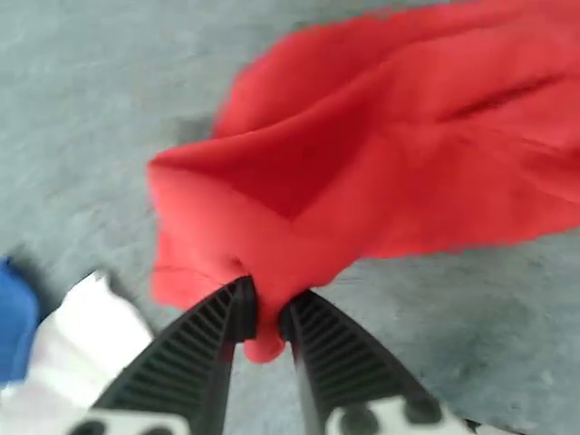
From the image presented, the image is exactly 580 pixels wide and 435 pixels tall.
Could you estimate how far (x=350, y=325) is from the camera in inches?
4.22

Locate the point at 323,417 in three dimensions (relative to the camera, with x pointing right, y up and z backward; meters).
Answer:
(0.007, -0.037, -0.077)

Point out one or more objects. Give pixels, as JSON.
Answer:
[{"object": "red shirt", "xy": [363, 172]}]

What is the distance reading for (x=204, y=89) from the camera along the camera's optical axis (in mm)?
274

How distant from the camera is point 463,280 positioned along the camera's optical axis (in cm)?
24.9

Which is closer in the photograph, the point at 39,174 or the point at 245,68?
the point at 245,68

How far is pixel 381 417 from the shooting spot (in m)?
0.073

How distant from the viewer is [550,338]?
0.242 m

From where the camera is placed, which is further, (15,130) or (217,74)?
(15,130)

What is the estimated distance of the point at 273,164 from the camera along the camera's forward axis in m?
0.204

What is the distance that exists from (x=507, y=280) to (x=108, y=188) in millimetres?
268

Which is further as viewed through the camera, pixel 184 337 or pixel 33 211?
pixel 33 211

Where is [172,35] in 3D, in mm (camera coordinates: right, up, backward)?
(-78, 123, -276)

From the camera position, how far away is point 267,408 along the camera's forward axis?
0.909ft

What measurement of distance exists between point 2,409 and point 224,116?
0.222 meters

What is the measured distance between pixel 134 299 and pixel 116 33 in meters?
0.186

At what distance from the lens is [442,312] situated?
0.253 metres

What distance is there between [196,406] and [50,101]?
291 millimetres
